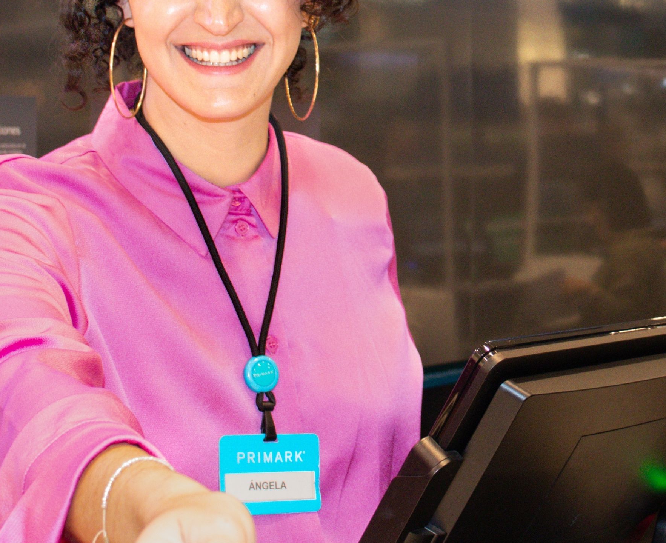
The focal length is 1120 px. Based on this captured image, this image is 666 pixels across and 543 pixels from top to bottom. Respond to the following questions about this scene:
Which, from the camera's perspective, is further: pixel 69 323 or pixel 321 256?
pixel 321 256

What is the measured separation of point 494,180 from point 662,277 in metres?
1.07

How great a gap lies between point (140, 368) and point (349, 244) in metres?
0.45

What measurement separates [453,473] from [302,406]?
38 cm

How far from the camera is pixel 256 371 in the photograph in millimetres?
1419

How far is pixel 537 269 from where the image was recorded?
12.6 feet

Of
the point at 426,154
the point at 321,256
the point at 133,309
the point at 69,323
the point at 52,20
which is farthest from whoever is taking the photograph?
the point at 426,154

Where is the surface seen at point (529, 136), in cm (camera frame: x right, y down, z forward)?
(67, -47, 383)

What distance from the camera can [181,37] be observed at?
146cm

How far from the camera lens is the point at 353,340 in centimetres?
157

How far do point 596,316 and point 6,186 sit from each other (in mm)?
3087

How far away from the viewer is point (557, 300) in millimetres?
3921

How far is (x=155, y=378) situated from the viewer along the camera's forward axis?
1360 mm

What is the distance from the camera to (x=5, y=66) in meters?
2.60

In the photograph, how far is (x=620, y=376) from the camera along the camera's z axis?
3.95 feet

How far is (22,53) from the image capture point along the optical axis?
262 cm

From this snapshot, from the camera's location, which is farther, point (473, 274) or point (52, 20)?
point (473, 274)

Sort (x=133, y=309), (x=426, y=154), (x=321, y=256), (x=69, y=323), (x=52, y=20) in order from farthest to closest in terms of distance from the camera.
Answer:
(x=426, y=154), (x=52, y=20), (x=321, y=256), (x=133, y=309), (x=69, y=323)

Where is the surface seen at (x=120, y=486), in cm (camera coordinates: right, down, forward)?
(-15, 15, 79)

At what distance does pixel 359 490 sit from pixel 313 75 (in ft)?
6.36

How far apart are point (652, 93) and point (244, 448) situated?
11.0 ft

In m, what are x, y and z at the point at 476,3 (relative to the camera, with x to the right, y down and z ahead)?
(0.46, -0.87, 3.59)

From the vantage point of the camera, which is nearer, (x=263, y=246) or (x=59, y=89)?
(x=263, y=246)
